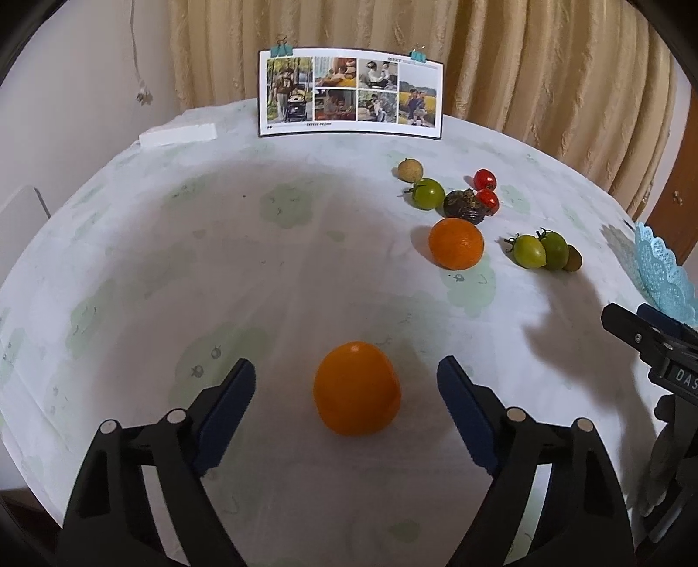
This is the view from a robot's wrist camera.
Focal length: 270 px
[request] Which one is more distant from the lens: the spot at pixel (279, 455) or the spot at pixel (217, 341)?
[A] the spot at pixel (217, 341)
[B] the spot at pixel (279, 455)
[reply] [A] the spot at pixel (217, 341)
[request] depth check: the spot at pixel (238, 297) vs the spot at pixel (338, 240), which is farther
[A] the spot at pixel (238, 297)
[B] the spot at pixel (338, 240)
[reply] [B] the spot at pixel (338, 240)
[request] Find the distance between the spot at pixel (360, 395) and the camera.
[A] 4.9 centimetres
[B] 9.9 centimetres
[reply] [B] 9.9 centimetres
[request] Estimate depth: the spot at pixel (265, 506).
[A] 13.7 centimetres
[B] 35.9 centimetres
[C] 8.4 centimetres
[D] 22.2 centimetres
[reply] [C] 8.4 centimetres
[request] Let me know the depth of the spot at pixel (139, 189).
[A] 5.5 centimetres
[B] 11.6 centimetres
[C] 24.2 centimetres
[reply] [C] 24.2 centimetres
